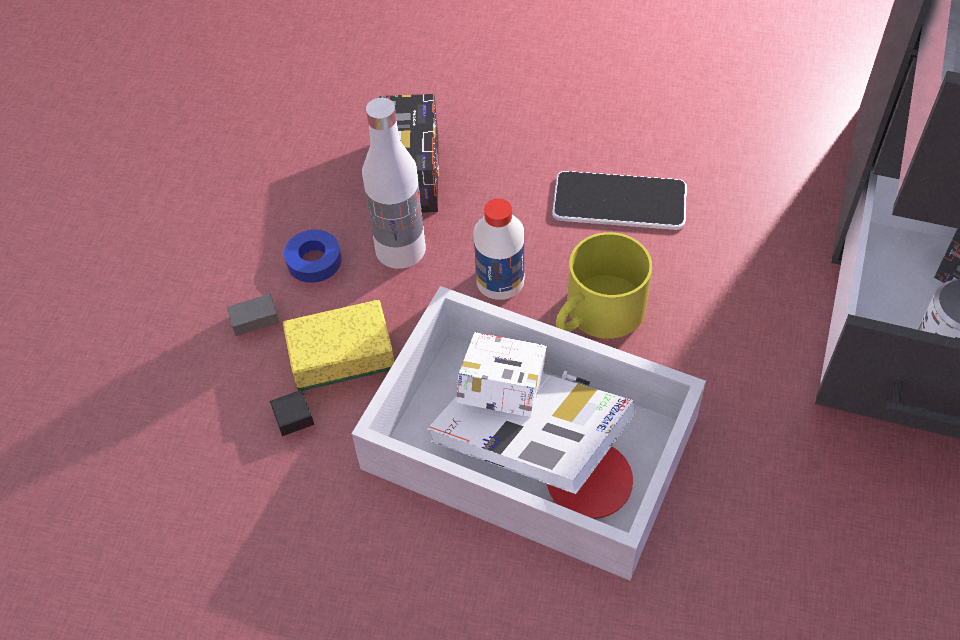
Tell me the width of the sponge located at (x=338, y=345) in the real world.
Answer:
0.11 metres
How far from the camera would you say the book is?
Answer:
1.13 metres
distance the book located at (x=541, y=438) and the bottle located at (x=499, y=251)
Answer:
0.23 metres
